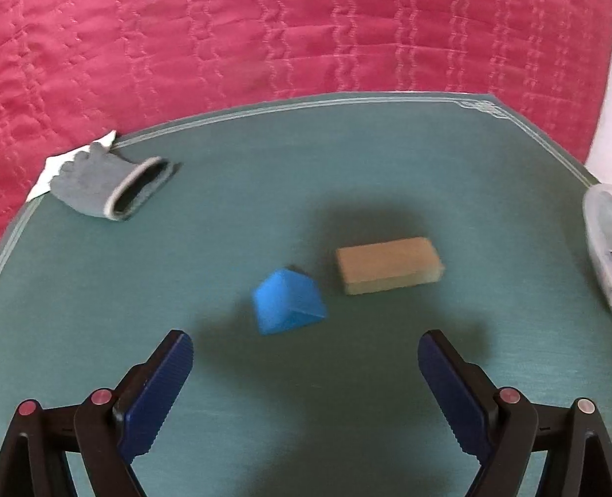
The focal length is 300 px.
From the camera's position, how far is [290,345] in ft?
0.52

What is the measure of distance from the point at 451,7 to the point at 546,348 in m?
0.50

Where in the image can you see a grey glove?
(114,186)

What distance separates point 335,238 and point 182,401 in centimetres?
14.4

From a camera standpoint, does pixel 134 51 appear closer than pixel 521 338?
No

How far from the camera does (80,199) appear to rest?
0.25 meters

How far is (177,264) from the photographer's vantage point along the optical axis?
0.20 m

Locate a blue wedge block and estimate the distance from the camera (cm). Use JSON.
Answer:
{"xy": [289, 300], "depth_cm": 15.6}

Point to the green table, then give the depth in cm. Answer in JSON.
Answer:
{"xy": [207, 394], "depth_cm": 13.9}

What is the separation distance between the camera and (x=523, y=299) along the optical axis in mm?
162

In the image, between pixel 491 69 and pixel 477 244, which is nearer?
pixel 477 244

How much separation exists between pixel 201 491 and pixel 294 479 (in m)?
0.05

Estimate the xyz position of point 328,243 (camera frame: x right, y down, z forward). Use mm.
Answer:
(16, -4, 208)

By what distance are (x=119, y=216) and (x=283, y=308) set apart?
179 mm

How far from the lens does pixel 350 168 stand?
0.27 m

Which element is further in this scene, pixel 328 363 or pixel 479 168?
pixel 479 168

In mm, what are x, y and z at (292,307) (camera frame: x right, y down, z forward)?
(-7, 30, 153)

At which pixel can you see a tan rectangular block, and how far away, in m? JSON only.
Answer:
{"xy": [391, 265], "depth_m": 0.173}

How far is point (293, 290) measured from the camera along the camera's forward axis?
6.35 inches

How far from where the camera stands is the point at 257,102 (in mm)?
408

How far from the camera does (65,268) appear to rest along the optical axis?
20.7cm
